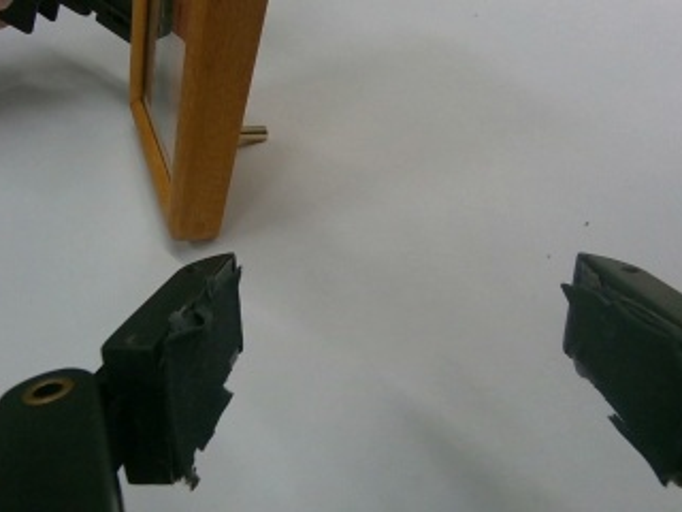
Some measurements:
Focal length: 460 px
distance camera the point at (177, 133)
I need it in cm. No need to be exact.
In this image, the depth of the point at (177, 133) is roughly 18 cm.
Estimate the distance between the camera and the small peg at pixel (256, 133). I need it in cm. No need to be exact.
The camera is separated from the small peg at pixel (256, 133) by 25 cm.
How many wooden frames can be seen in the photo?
There is one wooden frame.
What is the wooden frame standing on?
A plain white surface
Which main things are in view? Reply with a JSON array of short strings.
["wooden frame", "small brass-coloured peg", "dark gripper jaws", "white surface"]
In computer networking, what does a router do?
A router forwards data packets between different networks.
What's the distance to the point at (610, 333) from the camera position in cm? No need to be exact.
The point at (610, 333) has a depth from the camera of 8 cm.
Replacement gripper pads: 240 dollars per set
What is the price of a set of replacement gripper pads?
A set of replacement gripper pads costs 240 dollars.
